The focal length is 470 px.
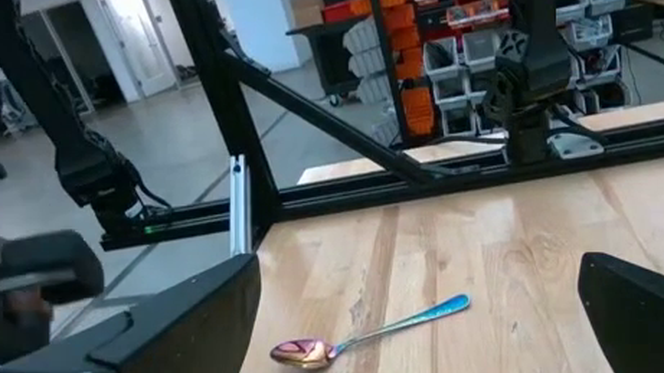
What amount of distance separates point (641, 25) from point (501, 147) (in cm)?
326.6

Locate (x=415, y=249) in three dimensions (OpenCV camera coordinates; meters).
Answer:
(0.091, 0.069, 0.498)

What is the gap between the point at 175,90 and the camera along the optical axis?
5487 millimetres

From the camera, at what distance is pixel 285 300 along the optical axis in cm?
48.6

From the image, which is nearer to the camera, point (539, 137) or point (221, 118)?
point (539, 137)

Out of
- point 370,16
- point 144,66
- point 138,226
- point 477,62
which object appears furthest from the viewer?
point 144,66

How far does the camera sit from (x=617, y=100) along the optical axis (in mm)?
2011

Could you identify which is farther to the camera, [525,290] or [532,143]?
[532,143]

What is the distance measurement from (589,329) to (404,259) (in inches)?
7.77

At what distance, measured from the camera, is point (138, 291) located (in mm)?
2394

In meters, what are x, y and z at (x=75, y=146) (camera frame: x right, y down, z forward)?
(-0.338, -0.053, 0.645)

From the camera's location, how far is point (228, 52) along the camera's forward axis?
0.574 m

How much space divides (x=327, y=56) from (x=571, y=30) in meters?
2.315

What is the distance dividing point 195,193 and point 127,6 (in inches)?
118.96

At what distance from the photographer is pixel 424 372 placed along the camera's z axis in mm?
346

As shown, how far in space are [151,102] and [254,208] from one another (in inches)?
211.25

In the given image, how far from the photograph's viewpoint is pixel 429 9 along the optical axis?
7.811ft

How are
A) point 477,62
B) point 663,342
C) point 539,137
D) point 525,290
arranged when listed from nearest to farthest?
1. point 663,342
2. point 525,290
3. point 539,137
4. point 477,62

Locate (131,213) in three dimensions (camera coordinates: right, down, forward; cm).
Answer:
(-30.1, 4.2, 72.9)

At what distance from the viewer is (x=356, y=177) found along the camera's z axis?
67.1 centimetres

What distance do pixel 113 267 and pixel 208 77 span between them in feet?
8.184

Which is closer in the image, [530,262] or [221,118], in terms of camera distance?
[530,262]

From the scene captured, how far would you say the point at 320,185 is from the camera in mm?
684
